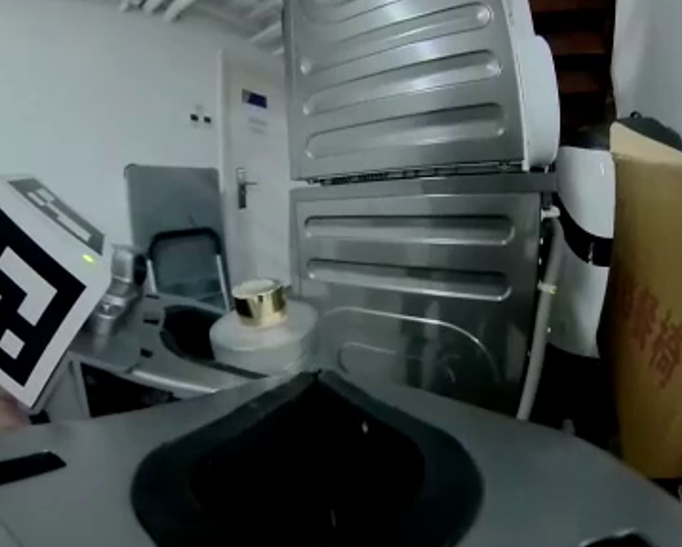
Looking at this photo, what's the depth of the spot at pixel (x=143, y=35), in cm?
About 121.1 centimeters
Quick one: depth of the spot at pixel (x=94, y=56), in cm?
About 101.2 centimeters
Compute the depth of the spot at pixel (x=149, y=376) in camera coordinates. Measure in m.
About 0.102 meters
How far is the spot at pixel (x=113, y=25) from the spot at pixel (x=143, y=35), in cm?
About 21.3 centimeters
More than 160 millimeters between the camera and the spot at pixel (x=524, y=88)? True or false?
True
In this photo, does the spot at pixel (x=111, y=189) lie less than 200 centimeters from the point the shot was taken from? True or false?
True
